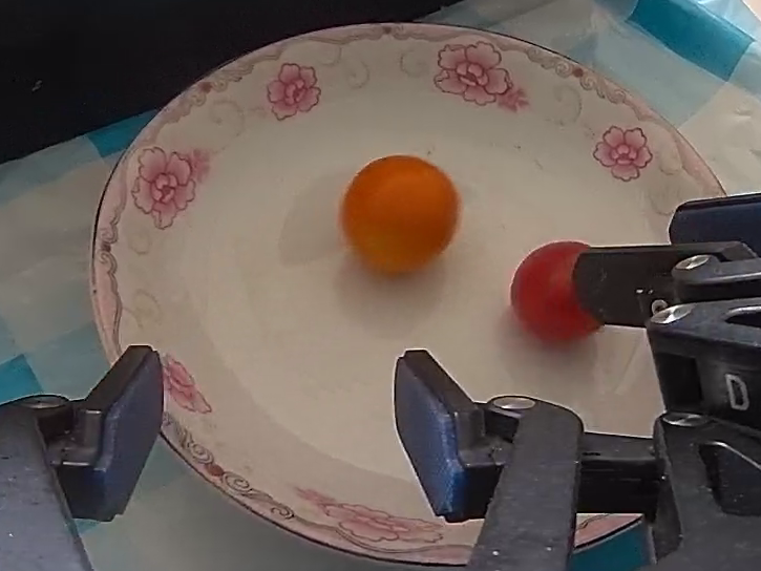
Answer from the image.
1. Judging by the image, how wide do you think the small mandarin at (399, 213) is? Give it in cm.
I'd put it at 3.2 centimetres.
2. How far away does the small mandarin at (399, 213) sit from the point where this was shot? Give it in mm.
Maybe 210 millimetres.
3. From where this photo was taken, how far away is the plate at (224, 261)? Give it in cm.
Around 22.5 centimetres.
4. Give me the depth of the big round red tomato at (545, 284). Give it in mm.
It's roughly 196 millimetres from the lens.
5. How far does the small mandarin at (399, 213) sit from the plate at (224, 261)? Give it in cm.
It's about 5.2 centimetres.
